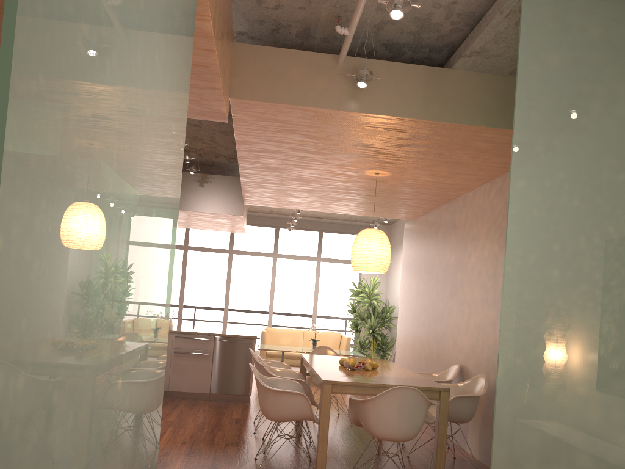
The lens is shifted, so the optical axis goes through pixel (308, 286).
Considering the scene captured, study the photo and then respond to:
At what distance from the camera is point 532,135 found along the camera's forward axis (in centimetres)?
289

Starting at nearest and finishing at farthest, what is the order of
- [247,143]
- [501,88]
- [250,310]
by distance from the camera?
[501,88]
[247,143]
[250,310]

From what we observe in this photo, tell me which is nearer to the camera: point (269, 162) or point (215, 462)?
point (215, 462)

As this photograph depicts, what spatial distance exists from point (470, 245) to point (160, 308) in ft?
15.8

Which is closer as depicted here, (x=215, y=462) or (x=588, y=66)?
(x=588, y=66)

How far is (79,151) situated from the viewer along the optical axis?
854 mm

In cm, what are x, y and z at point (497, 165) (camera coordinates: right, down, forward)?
(173, -111, 495)

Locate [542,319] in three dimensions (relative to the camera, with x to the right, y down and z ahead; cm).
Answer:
(125, 17, 287)

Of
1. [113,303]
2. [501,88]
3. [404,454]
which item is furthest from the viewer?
[404,454]

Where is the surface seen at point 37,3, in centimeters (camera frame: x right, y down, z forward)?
(-34, -35, 67)

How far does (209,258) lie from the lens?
12314 mm

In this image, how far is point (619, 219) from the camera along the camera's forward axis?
9.60 feet

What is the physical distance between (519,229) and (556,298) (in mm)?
420

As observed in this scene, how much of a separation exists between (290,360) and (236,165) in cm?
416

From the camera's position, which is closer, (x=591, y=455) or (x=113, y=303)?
(x=113, y=303)

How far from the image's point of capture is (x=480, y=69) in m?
3.93

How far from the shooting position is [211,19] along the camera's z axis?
2404mm

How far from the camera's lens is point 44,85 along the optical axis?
70 centimetres

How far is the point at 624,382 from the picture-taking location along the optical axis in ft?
9.53

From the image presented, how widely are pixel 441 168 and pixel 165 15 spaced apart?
4123 millimetres

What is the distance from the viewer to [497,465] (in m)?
2.83

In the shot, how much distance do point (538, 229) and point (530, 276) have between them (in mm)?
257

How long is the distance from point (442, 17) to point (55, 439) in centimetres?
371
